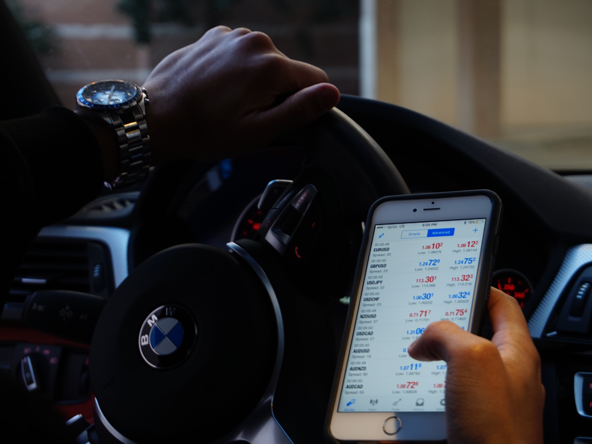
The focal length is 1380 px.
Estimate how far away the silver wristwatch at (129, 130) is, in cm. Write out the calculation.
Endpoints: (101, 80), (142, 179)
Physical size: about 7.1 cm
Size in the image = sqrt((142 - 101)^2 + (179 - 80)^2) = 107 px
Distance from the camera = focal length * physical size / size in the image = 1380 * 7.1 / 107 = 91.6 cm
